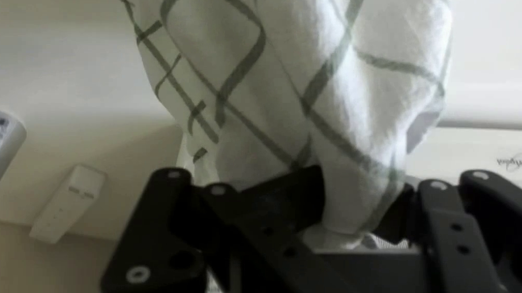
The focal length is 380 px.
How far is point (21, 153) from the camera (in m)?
0.477
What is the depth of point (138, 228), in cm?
10.0
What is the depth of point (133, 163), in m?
0.474
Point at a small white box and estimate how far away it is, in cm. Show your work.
Pixel: (68, 203)
Endpoints: (53, 194), (83, 215)
Span in pixels = √((83 - 53)² + (215 - 194)²) = 37 px
True span ≈ 4.9 cm
Distance from the camera = focal length · true span / span in pixels = 380 · 4.9 / 37 = 50.3 cm
